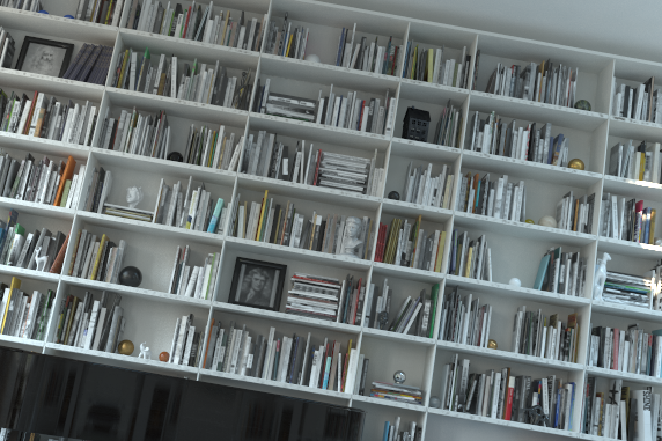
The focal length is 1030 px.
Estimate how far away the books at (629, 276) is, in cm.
605.8
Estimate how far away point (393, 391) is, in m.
5.736
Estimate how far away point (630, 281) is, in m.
6.032
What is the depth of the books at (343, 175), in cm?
609.3
